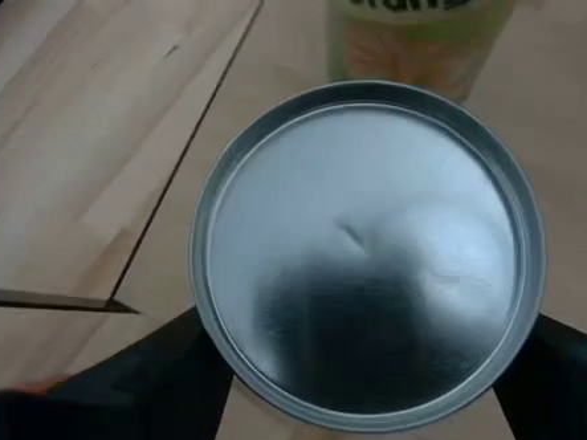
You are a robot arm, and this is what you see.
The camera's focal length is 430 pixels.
Looking at the can at (x=367, y=245), how wide is it? 6.9cm
Tell me the distance from the viewpoint to the can at (x=367, y=245). 8.5cm
